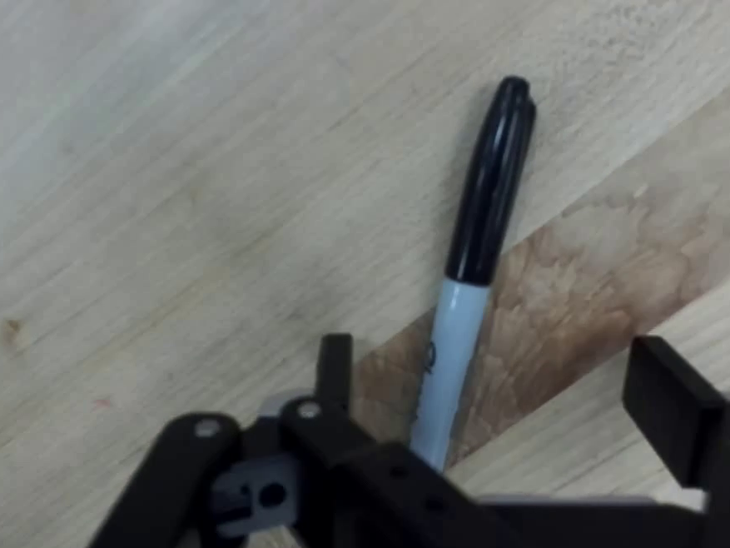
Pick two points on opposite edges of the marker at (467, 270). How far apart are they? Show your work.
Physical size ≈ 1.2 cm
Edges: (446, 265), (493, 277)
Size in the image = √((493 - 446)² + (277 - 265)²) = 49 px
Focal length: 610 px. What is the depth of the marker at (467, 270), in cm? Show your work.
Depth = focal length × physical size / size in the image = 610 × 1.2 / 49 = 14.9 cm
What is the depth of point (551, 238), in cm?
16.3
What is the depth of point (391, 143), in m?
0.156
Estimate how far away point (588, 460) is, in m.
0.179
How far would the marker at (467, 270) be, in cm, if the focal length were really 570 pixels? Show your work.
Depth = focal length × physical size / size in the image = 570 × 1.2 / 49 = 14.0 cm
